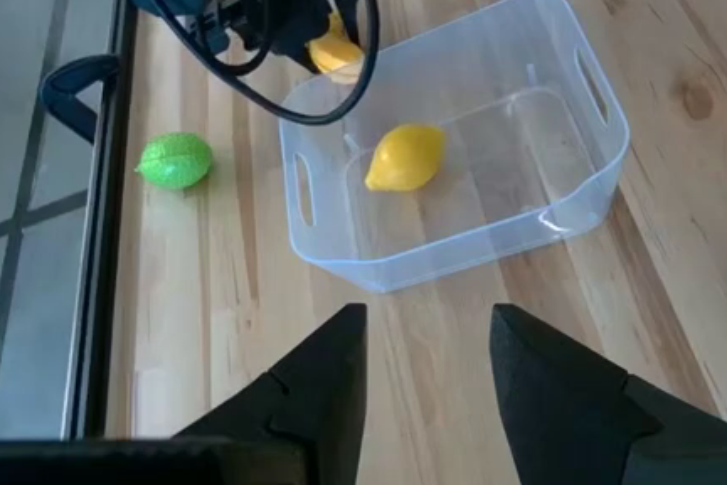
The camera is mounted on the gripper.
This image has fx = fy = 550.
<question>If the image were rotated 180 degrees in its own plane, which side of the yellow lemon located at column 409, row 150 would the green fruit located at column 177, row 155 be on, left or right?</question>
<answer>Right</answer>
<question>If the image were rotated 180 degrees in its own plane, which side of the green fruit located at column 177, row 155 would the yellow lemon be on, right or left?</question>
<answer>Left</answer>
